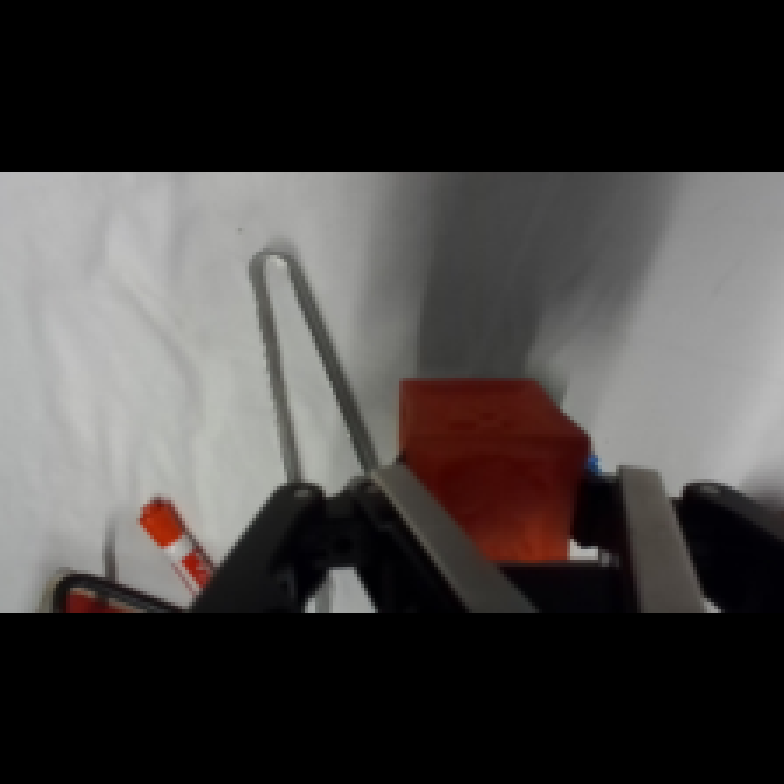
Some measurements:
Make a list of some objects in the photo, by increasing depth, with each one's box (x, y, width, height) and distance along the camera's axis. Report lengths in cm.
1. metal tongs: [248, 252, 130, 231]; 23.2 cm
2. red marker: [140, 500, 74, 95]; 27.3 cm

